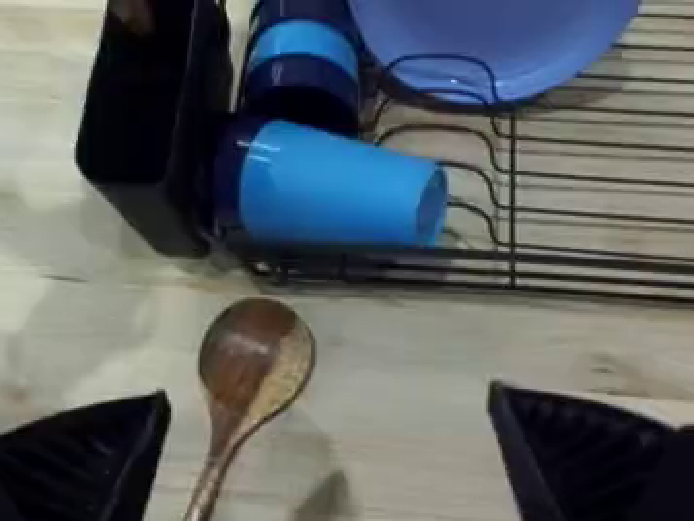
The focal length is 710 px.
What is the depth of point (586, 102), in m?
0.50
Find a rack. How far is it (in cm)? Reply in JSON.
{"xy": [681, 183], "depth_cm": 47.9}
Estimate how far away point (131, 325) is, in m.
0.48
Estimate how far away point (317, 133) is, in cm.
40.2
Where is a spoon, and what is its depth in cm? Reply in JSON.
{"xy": [257, 356], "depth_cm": 44.5}
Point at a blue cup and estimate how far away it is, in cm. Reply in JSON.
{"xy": [313, 187], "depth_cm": 38.7}
